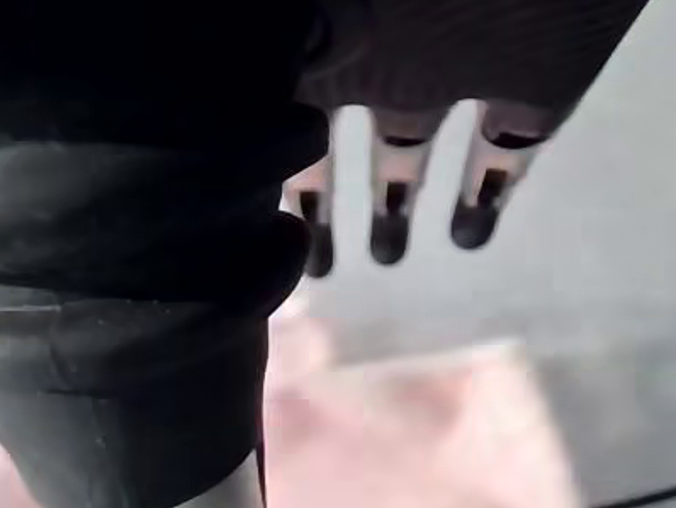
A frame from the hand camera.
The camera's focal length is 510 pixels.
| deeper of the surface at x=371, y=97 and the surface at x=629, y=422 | surface at x=629, y=422 |
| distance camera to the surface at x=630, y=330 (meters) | 0.379 |
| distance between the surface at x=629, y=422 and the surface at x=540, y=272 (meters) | 0.132 |
